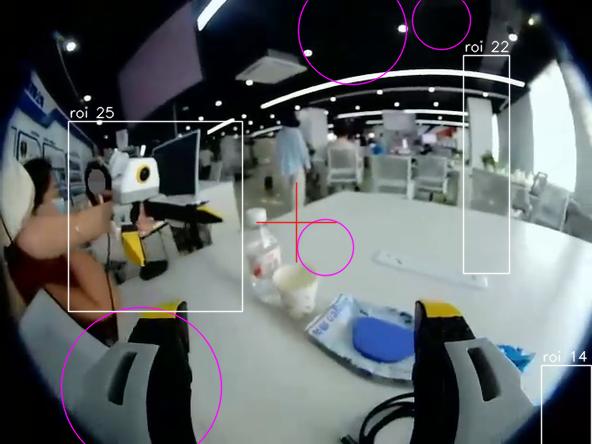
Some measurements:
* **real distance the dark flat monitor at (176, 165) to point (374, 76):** 4.04 m
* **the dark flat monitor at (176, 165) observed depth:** 0.61 m
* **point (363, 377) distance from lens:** 0.18 m
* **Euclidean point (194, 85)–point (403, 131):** 3.17 m
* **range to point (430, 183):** 2.32 m
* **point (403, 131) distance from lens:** 2.65 m
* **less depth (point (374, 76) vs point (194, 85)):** point (194, 85)
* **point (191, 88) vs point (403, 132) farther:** point (403, 132)
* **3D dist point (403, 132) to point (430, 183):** 0.97 m
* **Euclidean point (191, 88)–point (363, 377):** 0.76 m
